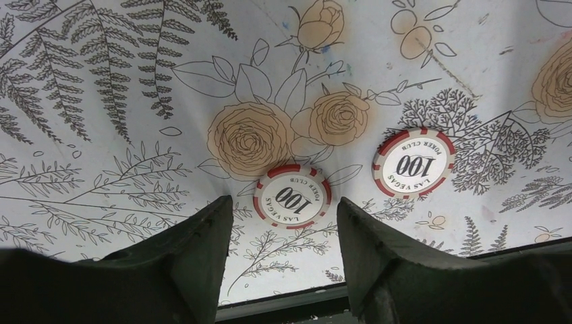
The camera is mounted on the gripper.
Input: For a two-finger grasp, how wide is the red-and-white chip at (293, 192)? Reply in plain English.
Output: The red-and-white chip at (293, 192): about 41 millimeters.
